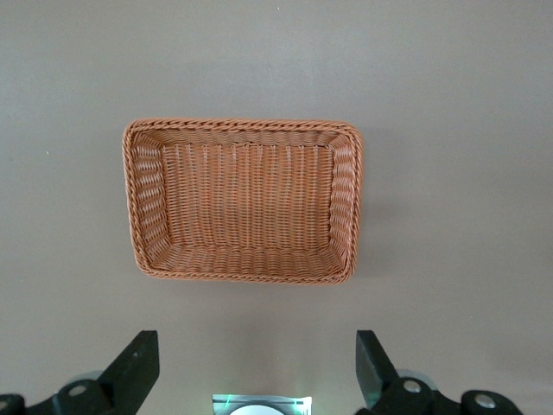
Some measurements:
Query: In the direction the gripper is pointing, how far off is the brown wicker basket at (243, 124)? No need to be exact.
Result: Roughly 0.32 m.
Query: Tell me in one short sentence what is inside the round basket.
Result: The basket is rectangular rather than round, and it is empty.
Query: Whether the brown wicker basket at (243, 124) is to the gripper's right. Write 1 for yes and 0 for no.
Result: 0
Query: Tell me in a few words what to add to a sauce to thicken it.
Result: A cornstarch slurry
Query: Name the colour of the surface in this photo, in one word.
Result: Grey
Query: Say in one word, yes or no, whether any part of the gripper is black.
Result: Yes
